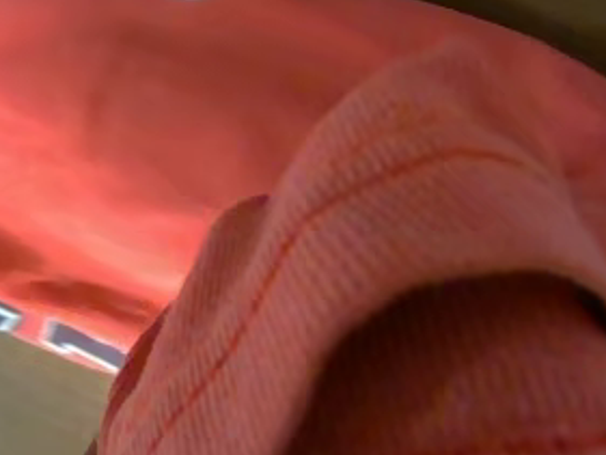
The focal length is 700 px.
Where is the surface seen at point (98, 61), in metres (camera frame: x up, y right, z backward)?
(0.041, -0.051, -0.167)

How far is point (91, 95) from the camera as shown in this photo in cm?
17.0

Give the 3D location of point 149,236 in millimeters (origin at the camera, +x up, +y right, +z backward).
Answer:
(-2, -42, -188)

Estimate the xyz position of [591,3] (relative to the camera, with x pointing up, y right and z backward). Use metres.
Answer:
(0.050, 0.063, -0.169)

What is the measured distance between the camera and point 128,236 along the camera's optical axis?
0.190 m

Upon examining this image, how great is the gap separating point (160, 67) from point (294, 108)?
0.112 feet

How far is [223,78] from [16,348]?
0.493 ft

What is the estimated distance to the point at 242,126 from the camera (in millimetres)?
171

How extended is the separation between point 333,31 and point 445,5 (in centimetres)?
2.8

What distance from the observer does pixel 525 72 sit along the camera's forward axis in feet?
0.552

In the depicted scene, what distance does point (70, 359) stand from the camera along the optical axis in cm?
25.3

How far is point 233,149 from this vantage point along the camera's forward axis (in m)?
0.172

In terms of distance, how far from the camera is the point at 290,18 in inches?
6.46

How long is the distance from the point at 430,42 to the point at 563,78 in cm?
3.1

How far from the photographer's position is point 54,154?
0.179 metres

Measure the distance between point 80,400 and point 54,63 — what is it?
0.148 metres

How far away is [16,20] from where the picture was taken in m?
0.164
